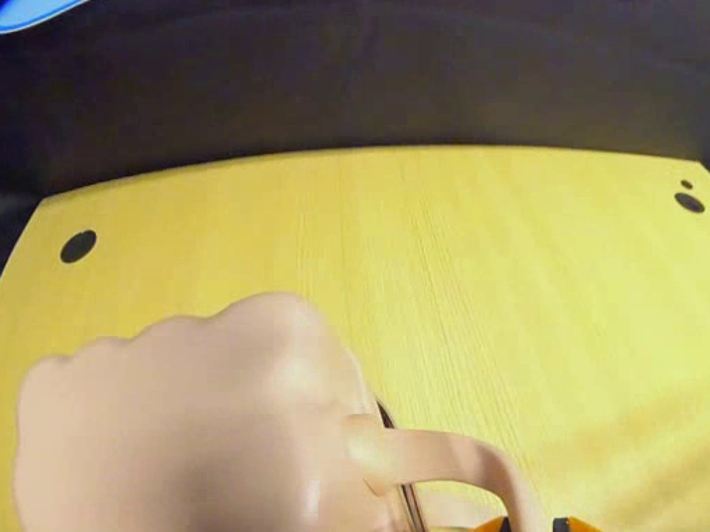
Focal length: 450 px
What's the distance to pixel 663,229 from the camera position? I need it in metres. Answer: 0.449 metres
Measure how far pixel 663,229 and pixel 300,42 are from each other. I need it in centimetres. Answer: 48.4 centimetres
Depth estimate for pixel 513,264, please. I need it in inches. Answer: 15.7 inches
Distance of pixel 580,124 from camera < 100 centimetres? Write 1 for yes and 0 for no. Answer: 1
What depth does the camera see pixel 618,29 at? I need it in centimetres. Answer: 37.6 centimetres
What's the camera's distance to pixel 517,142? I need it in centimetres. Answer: 52.9 centimetres
